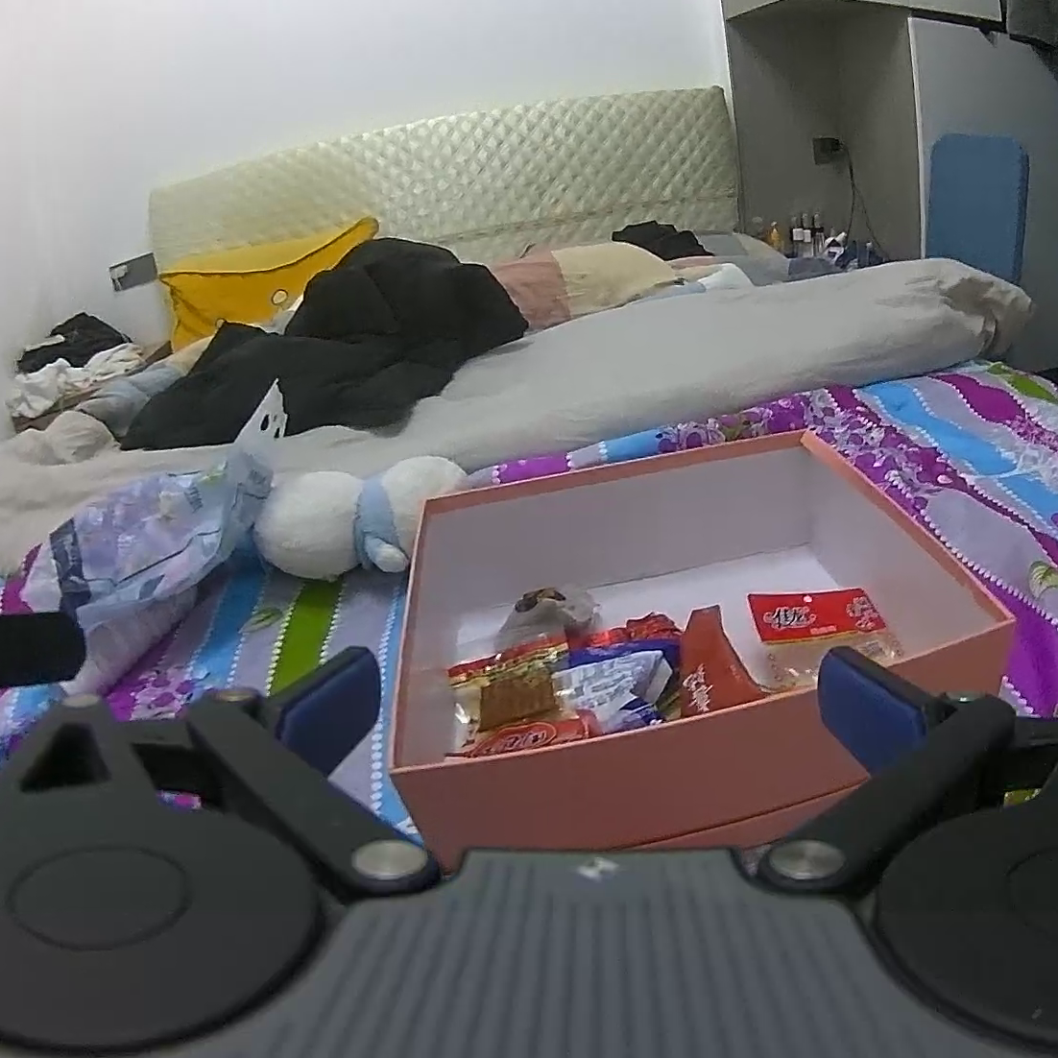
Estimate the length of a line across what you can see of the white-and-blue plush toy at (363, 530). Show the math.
True size ≈ 8.8 cm
Edge pixels: (356, 477), (369, 567)
Apparent size = √((369 - 356)² + (567 - 477)²) = 91 px
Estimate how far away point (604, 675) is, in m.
0.46
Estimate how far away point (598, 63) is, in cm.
190.3
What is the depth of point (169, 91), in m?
1.64
